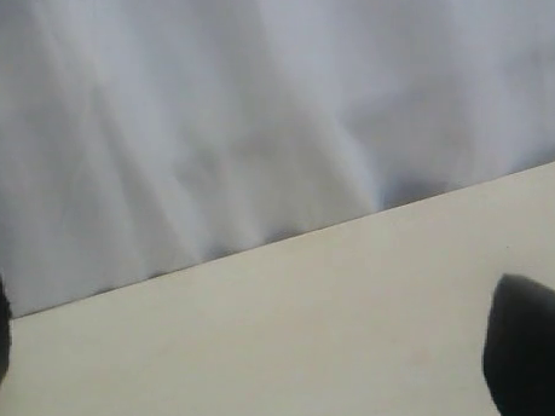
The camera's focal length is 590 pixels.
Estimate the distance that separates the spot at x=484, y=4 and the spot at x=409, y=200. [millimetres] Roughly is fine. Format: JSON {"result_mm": 203}
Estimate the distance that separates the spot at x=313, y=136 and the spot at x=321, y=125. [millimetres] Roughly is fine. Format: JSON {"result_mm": 13}
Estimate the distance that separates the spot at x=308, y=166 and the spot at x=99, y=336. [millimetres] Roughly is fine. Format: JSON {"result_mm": 274}
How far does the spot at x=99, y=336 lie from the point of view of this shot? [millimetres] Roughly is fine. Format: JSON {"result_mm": 607}
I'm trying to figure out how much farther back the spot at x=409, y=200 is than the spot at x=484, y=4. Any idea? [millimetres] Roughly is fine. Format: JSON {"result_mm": 103}
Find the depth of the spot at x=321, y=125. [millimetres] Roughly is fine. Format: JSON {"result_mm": 568}
